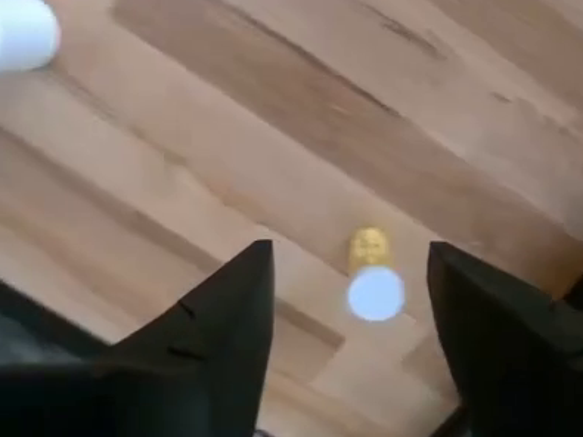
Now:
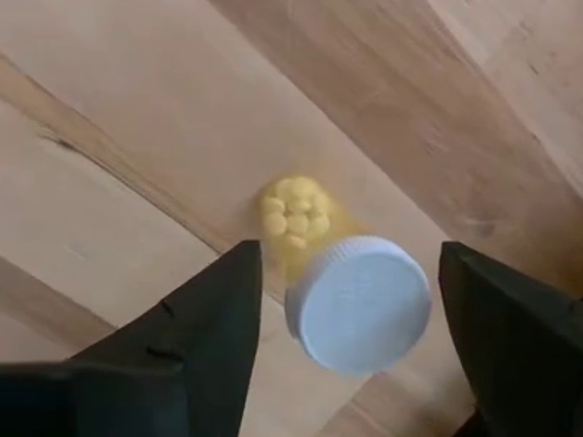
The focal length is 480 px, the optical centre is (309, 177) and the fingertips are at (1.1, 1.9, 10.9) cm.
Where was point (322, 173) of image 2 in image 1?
[381, 225]
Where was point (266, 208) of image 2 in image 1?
[352, 244]
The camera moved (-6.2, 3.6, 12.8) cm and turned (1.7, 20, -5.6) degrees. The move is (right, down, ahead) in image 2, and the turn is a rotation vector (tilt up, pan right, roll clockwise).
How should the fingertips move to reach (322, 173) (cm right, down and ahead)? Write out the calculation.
Match in image 1: (381, 225)
Lens distortion: small
With the camera's turn undone = (381, 225) rotated by (-1.7, -20, 5.6) degrees = (206, 239)
Parallax in x = 206 - 322 = -116 px
Pixels from centre = 206 - 309 = -103 px
Depth = (focal length * move right - pixels from centre * move ahead) / parallax = (480 * (-6.2) - (-103) * 12.8) / (-116) = (-2976 - (-1318.4)) / (-116) = -1657.6 / (-116) = 14.3 cm
Right of the camera = (x - centre x) * depth / focal length = (322 - 309) * 14.3 / 480 = 0.4 cm
Down from the camera = (y - centre y) * depth / focal length = (173 - 177) * 14.3 / 480 = -0.1 cm
Offset = (right, down, depth) - fingertips = (0.4, -0.1, 14.3) - (1.1, 1.9, 10.9) = (-0.7, -2.0, 3.4) cm
Between the fingers? no
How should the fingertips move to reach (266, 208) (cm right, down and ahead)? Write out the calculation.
Match in image 1: (352, 244)
Lens distortion: small
With the camera's turn undone = (352, 244) rotated by (-1.7, -20, 5.6) degrees = (174, 257)
Parallax in x = 174 - 266 = -92 px
Pixels from centre = 174 - 309 = -135 px
Depth = (focal length * move right - pixels from centre * move ahead) / parallax = (480 * (-6.2) - (-135) * 12.8) / (-92) = (-2976 - (-1728)) / (-92) = -1248 / (-92) = 13.6 cm
Right of the camera = (x - centre x) * depth / focal length = (266 - 309) * 13.6 / 480 = -1.2 cm
Down from the camera = (y - centre y) * depth / focal length = (208 - 177) * 13.6 / 480 = 0.9 cm
Offset = (right, down, depth) - fingertips = (-1.2, 0.9, 13.6) - (1.1, 1.9, 10.9) = (-2.3, -1.0, 2.7) cm
Between the fingers? no
